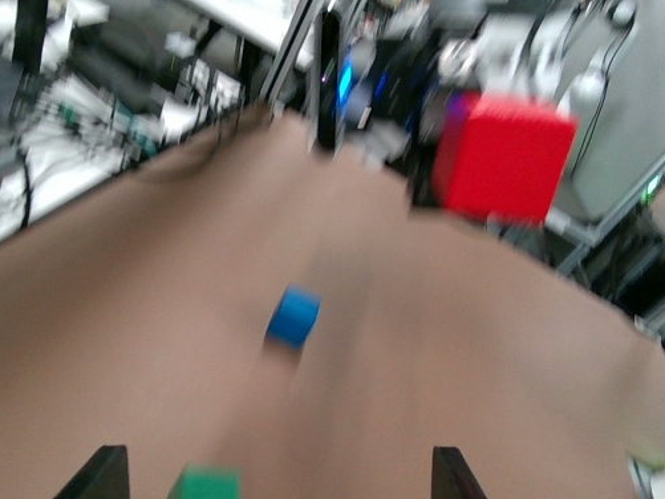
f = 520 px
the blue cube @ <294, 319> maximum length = 71mm
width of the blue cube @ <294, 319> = 50mm
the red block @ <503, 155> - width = 69mm
